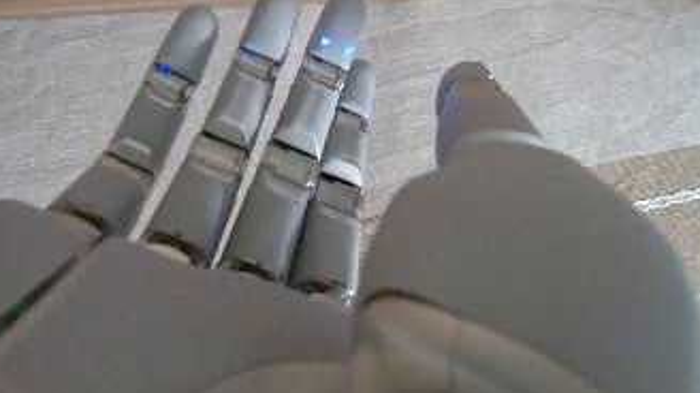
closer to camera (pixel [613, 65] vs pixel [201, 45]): pixel [201, 45]
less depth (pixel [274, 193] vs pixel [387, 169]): pixel [274, 193]
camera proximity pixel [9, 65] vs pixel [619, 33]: pixel [9, 65]
